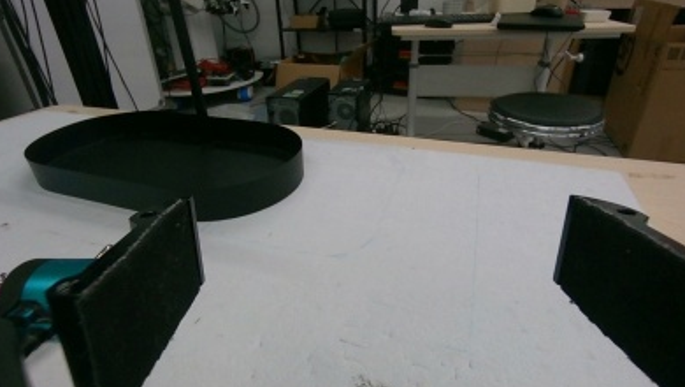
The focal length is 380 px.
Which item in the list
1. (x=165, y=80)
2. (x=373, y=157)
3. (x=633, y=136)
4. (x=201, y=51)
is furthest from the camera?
(x=201, y=51)

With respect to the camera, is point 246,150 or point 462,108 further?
point 462,108

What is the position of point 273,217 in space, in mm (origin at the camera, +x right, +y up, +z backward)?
(-57, -19, -311)

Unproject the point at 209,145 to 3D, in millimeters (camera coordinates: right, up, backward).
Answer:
(-155, 56, -443)

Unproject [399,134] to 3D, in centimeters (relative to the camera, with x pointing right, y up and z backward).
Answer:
(31.0, 32.0, -208.3)

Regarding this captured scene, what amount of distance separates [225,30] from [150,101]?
3.801 ft

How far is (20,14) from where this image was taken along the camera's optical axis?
1215mm

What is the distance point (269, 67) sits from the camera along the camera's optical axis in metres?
3.196

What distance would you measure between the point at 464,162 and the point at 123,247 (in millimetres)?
365

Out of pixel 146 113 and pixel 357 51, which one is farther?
pixel 357 51

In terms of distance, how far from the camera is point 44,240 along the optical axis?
29.1 centimetres

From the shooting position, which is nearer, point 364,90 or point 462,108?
point 364,90

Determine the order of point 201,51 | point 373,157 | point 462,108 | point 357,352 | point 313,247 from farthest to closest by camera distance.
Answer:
point 201,51
point 462,108
point 373,157
point 313,247
point 357,352

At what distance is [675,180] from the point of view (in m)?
0.355

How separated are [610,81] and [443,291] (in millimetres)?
2536

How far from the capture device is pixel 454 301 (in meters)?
0.227

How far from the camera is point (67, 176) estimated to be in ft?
1.104

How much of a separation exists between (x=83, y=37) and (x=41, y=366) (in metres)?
1.318

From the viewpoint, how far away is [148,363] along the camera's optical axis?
0.068 meters

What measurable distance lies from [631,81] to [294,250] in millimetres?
2323

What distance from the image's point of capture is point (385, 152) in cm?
41.8

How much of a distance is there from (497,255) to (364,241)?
0.303ft

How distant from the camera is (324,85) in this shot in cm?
190.1
